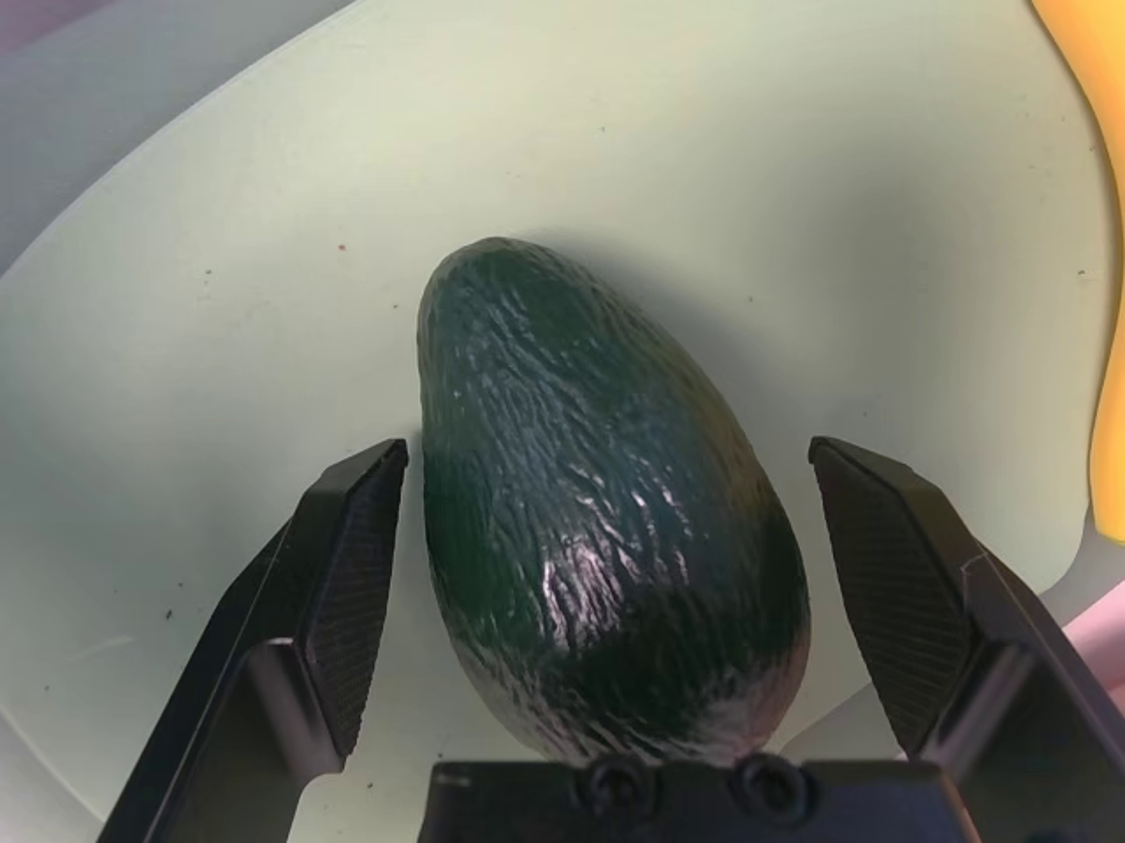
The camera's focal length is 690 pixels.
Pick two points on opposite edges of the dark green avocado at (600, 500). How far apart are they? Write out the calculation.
True size ≈ 5.4 cm
Endpoints: (426, 508), (774, 494)
Size in pixels = √((774 − 426)² + (508 − 494)²) = 348 px
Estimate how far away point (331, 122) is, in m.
0.13
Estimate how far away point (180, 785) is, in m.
0.06
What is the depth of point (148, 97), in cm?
12.1
